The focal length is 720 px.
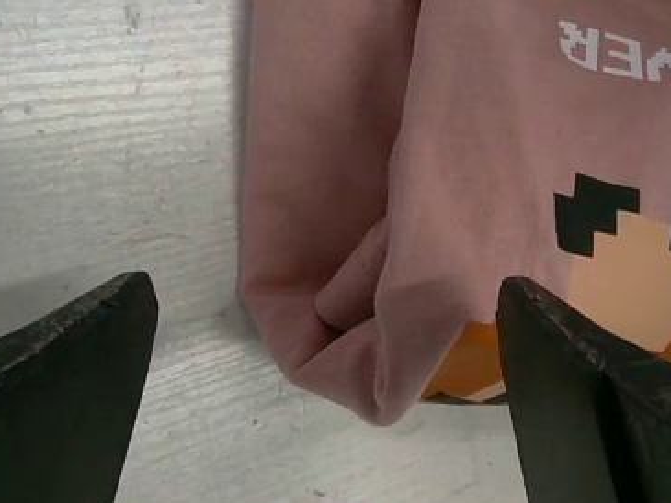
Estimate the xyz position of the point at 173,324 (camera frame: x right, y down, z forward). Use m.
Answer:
(-0.044, 0.020, 0.200)

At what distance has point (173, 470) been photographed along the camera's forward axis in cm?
20.5

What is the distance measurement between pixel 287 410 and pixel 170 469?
0.038 meters

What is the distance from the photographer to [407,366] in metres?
0.163

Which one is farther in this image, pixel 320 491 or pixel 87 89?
pixel 320 491

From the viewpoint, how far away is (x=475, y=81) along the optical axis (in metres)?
0.170

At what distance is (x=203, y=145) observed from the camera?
0.198 metres

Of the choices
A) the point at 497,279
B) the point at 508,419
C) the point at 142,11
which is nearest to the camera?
the point at 497,279

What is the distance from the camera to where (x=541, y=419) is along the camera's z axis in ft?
0.381

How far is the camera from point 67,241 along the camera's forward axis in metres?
0.184

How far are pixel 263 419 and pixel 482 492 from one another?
0.308ft

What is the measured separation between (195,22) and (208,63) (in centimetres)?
1.1

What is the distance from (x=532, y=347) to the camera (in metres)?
0.122

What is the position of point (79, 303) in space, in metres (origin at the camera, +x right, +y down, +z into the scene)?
(-0.044, 0.009, 0.126)

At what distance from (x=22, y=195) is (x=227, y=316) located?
64mm

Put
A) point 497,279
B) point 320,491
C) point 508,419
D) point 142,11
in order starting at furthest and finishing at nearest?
point 508,419 → point 320,491 → point 142,11 → point 497,279

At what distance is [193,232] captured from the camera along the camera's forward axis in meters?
0.200

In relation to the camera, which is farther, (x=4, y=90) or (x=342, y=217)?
(x=342, y=217)

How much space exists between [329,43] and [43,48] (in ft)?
0.234

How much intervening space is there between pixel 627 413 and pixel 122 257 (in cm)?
14.2

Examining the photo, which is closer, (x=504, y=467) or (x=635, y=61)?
(x=635, y=61)

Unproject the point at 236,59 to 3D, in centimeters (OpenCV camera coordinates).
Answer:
(-2.8, -5.4, 20.0)

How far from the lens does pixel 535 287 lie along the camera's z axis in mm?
134
